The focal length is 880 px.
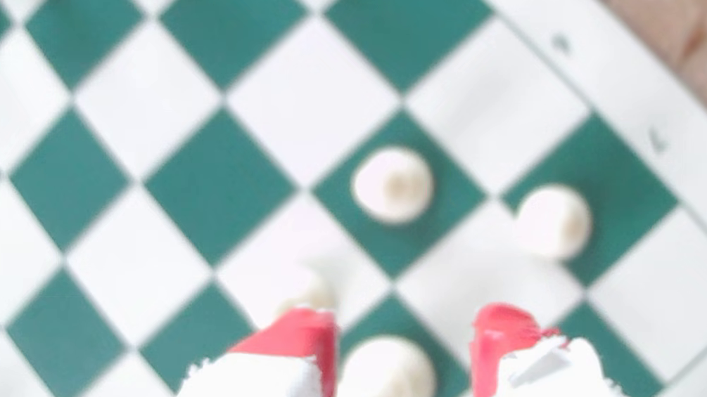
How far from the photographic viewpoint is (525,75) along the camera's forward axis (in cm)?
22.8

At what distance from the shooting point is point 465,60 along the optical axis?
0.760 feet

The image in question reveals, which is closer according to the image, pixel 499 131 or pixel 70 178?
pixel 499 131

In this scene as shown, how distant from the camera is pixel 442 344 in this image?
234mm

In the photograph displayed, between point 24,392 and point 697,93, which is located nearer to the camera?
point 697,93

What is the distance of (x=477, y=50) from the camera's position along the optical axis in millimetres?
231

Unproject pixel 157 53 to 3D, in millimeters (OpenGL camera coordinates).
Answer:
(-58, 42, -250)

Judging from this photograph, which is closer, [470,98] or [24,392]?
[470,98]

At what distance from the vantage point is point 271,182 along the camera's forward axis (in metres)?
0.242

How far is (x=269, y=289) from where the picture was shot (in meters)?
0.243

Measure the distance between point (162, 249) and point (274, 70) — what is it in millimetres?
62

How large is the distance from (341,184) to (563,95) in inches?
2.54

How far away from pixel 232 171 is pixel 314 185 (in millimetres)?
24

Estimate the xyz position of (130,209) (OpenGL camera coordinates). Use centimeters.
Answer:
(-6.6, -0.4, -25.1)

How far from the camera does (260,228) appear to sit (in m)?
0.243

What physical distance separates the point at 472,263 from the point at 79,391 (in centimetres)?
12.9

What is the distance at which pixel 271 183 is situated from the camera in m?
0.242

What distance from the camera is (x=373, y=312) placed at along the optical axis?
237 mm

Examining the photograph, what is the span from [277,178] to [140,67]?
0.055 metres

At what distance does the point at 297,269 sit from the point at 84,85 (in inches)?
3.44

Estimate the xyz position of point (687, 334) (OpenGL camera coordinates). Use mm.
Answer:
(90, -38, -220)
